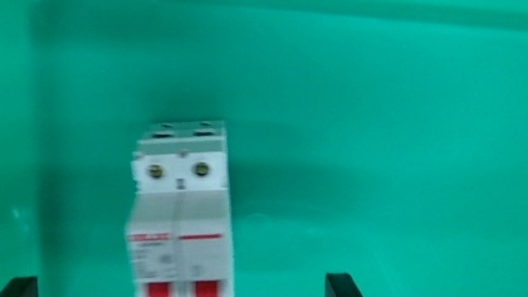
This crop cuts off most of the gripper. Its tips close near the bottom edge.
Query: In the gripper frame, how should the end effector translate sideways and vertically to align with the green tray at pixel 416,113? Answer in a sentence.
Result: The in-plane displacement from the gripper axis to the green tray at pixel 416,113 amounts to 105 millimeters to the right and 49 millimeters up.
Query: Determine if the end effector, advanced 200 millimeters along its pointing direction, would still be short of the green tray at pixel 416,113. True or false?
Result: false
